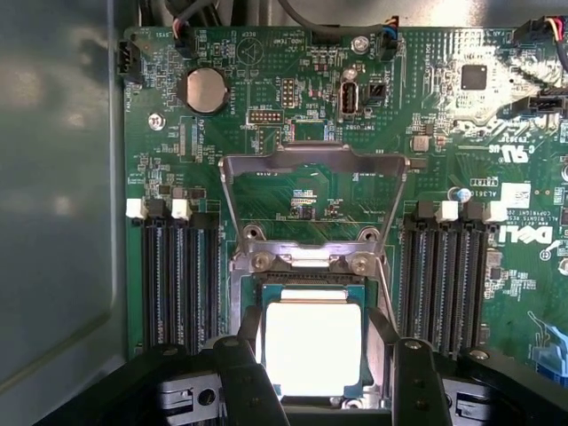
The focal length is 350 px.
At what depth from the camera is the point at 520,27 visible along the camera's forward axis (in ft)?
0.49

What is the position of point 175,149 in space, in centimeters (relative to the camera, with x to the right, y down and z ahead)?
(-5.1, -3.2, 16.6)

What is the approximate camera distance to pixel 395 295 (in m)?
0.17

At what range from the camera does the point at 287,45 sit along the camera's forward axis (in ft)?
0.52

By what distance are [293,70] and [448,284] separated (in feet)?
0.40

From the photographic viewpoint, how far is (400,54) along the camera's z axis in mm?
157

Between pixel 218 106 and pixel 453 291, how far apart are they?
0.14 meters

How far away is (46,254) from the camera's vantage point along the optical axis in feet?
0.40

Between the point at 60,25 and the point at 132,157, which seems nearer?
the point at 60,25

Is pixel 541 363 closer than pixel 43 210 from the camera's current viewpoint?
No

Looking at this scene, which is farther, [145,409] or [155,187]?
[155,187]

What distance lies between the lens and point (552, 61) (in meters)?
0.15

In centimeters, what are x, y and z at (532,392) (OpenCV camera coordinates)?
(5.8, 4.1, 8.1)

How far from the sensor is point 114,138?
16.2cm

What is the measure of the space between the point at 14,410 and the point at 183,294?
0.07 metres

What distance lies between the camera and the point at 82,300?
144 millimetres

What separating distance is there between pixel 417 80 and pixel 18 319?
7.08 inches

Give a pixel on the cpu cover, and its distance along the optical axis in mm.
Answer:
(315, 161), 111 mm
